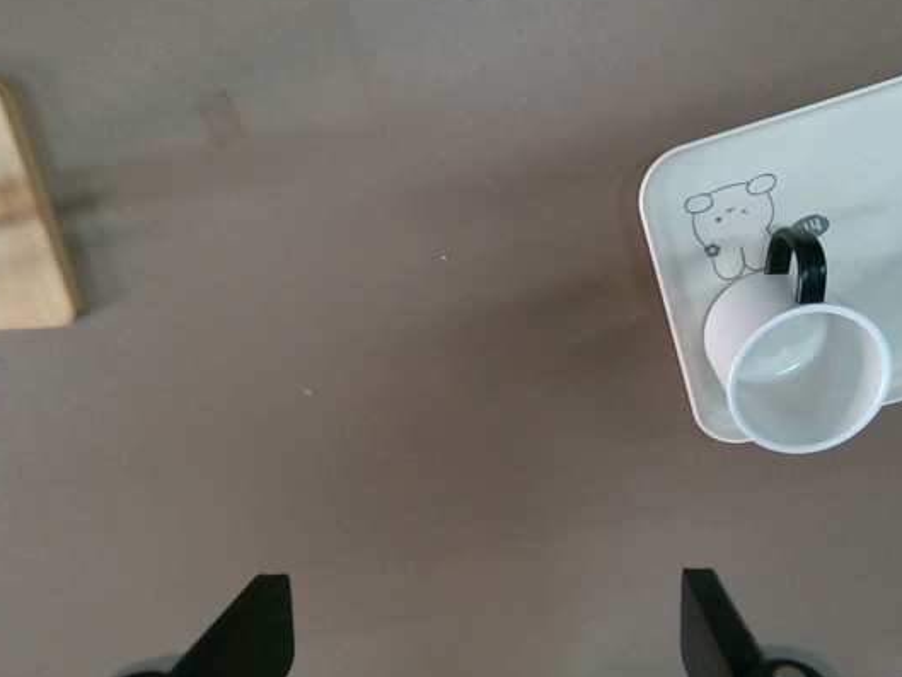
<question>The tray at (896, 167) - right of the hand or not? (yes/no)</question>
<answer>yes</answer>
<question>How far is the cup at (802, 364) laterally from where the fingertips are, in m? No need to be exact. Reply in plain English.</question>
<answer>The lateral move that lines the hand up with the cup at (802, 364) is 0.20 m to the right.</answer>
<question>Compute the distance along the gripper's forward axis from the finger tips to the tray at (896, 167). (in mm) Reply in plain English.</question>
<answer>In the gripper's forward direction, the gap from the tips to the tray at (896, 167) measures 263 mm.</answer>
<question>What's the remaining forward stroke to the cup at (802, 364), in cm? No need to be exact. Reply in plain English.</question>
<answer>Measured along the approach axis, the fingertips are short of the cup at (802, 364) by 30 cm.</answer>
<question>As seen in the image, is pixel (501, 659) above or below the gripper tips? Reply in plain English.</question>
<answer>In the image, pixel (501, 659) is below the gripper tips.</answer>
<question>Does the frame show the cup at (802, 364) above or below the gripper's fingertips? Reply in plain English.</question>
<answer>The cup at (802, 364) appears above the gripper's fingertips in the frame.</answer>
